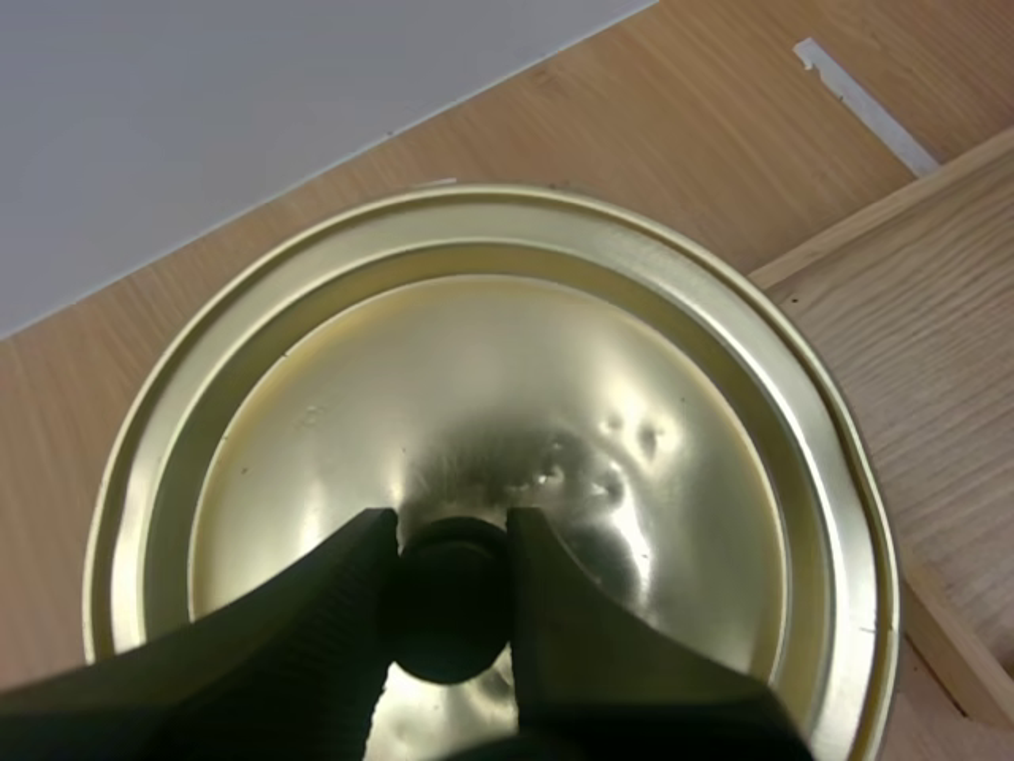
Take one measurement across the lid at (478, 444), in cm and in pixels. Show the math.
Physical size ≈ 16.1 cm
Endpoints: (139, 398), (878, 500)
Size in pixels = √((878 − 139)² + (500 − 398)²) = 746 px
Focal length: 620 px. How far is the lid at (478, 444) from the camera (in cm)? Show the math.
Depth = focal length × physical size ÷ size in pixels = 620 × 16.1 ÷ 746 = 13.4 cm
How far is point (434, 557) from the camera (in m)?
0.113
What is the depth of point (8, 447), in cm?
24.5
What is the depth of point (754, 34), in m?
0.289
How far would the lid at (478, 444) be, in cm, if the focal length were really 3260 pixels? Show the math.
Depth = focal length × physical size ÷ size in pixels = 3260 × 16.1 ÷ 746 = 70.4 cm
